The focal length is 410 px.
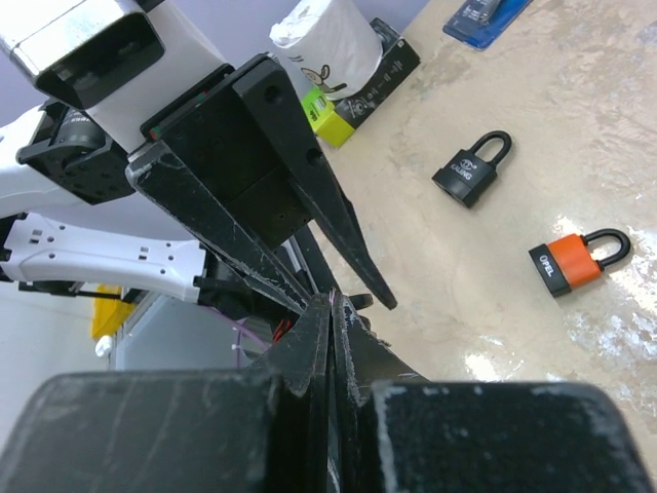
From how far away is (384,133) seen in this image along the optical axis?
1.921 ft

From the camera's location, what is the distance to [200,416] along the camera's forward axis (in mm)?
32

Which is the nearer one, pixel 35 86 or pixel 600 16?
pixel 35 86

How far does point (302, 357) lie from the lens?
8.5 cm

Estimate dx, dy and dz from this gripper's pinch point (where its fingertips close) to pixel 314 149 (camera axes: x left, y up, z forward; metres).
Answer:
(0.008, 0.063, 0.028)

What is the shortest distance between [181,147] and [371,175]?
1.404 ft

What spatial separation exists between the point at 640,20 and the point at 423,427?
52.4 centimetres

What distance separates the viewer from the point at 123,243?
1.466ft

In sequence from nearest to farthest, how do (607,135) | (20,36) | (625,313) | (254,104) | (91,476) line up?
(91,476), (20,36), (254,104), (625,313), (607,135)

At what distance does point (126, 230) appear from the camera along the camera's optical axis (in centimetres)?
73.4

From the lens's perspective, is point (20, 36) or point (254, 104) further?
point (254, 104)

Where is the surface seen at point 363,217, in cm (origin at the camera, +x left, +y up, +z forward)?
(-3.7, 4.8, 55.1)

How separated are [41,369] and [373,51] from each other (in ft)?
9.253

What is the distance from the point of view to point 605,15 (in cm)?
41.9

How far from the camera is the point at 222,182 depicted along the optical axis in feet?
0.571

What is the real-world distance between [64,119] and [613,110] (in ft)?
1.511

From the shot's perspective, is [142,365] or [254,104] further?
[142,365]

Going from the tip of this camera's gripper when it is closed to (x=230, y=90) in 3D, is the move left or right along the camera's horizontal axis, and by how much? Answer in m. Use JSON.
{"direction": "left", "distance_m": 0.042}

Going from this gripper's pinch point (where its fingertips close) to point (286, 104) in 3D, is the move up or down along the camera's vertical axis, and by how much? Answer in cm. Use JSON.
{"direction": "up", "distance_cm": 7.9}

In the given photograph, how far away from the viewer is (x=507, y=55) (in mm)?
485

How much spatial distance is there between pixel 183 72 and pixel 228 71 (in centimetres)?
1.9

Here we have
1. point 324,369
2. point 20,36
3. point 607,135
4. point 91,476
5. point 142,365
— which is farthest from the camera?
point 142,365

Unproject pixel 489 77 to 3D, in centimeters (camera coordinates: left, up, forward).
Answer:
(-18.8, 21.6, 49.3)

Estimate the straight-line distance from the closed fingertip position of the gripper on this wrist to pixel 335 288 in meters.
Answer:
0.394

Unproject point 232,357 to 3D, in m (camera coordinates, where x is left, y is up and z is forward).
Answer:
(0.161, -0.162, 0.622)

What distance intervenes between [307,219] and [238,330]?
1.583 ft

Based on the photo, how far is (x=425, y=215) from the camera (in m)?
0.483
